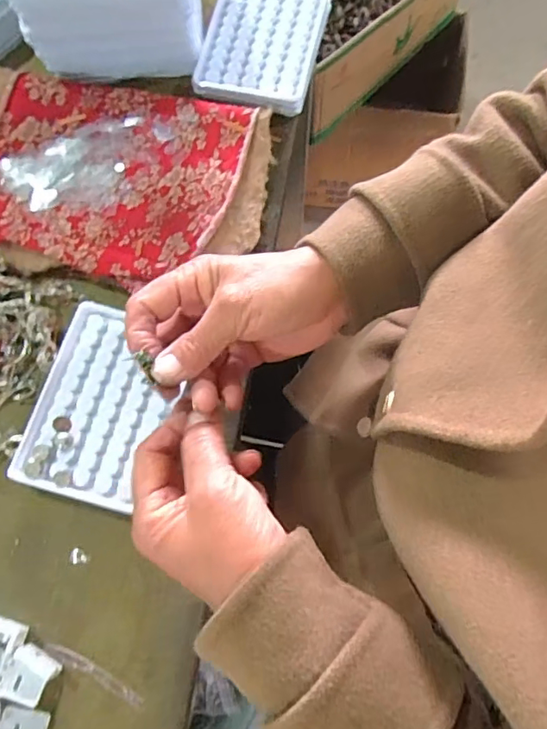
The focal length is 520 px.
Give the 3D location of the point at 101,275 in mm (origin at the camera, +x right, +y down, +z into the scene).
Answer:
(-127, -68, 393)

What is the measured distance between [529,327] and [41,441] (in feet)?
1.006

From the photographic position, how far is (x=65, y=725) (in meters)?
0.329

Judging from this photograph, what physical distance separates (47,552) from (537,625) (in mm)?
301

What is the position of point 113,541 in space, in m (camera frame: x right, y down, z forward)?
(-0.105, 0.117, 0.359)

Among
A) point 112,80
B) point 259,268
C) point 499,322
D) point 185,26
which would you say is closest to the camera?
point 499,322

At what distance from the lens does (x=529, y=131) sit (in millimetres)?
296

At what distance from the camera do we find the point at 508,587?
7.53 inches

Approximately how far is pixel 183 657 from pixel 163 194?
0.327 meters

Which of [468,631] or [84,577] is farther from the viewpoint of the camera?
[84,577]

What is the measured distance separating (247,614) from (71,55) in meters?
0.428

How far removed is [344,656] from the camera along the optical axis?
0.740 ft

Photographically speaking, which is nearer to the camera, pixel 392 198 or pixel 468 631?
pixel 468 631

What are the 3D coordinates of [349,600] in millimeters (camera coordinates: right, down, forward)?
(38, 114, 254)

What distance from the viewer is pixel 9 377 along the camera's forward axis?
0.378 meters

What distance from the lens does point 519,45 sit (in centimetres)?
135.7

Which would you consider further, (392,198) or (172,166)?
(172,166)

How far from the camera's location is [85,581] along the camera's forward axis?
352mm

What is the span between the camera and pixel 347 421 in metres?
0.400

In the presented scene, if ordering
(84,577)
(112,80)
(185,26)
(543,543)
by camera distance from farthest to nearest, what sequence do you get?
(112,80) > (185,26) > (84,577) > (543,543)

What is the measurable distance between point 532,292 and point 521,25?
158.6 centimetres

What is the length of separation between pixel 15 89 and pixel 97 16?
88 mm

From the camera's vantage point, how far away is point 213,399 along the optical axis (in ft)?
0.938
